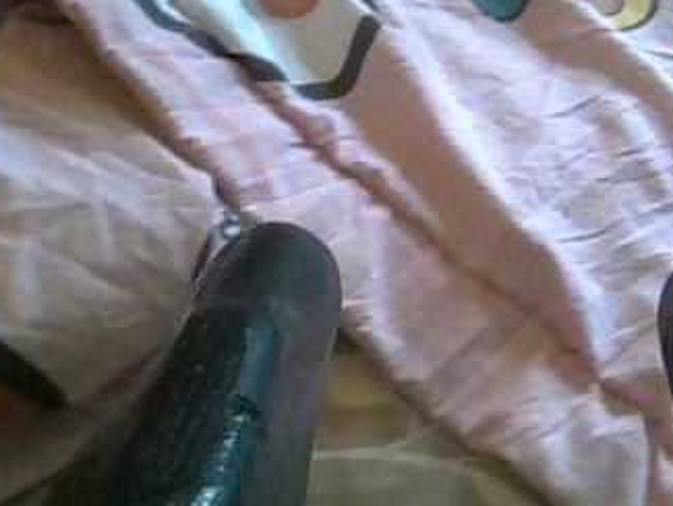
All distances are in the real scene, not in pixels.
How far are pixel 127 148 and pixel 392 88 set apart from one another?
4.58 inches

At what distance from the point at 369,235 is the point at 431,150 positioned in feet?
0.153

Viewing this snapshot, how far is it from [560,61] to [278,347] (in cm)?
35.2

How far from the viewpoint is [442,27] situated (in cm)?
39.7

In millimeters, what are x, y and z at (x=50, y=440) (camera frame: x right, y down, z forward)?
(-100, 66, 312)

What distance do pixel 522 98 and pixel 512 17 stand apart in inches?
2.36

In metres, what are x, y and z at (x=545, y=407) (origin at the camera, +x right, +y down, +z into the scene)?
(0.077, 0.057, 0.304)

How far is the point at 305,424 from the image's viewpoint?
0.084 metres

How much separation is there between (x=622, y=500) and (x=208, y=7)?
0.251 meters

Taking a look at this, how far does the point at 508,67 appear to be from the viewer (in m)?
0.386

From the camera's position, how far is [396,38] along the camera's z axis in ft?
1.236

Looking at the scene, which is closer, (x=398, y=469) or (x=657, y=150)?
(x=398, y=469)

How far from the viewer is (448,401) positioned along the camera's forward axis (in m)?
0.310

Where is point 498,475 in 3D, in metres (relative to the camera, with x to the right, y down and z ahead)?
(0.059, 0.082, 0.303)

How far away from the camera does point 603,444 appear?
11.58 inches

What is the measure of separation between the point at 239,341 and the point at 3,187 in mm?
240

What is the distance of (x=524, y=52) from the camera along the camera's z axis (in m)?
0.395

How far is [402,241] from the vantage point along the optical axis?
332 mm

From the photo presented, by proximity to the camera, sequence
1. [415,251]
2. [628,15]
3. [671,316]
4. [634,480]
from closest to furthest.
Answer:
[671,316] → [634,480] → [415,251] → [628,15]

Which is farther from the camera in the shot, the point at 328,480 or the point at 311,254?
the point at 328,480

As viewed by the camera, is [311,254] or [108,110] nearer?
[311,254]

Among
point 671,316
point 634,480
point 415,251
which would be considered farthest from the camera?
point 415,251

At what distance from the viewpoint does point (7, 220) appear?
28.4cm
